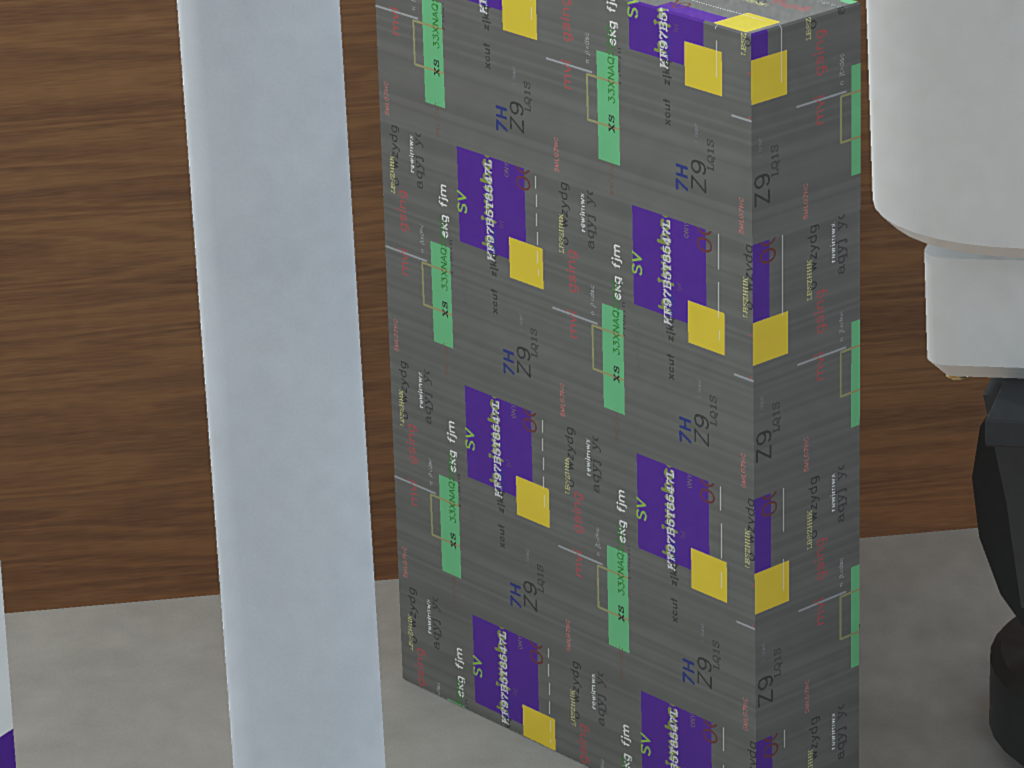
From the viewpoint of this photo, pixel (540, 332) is 1.60m away.
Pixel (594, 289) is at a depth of 1.57m.
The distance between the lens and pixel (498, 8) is 1.57m.
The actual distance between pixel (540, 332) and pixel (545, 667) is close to 0.14m.
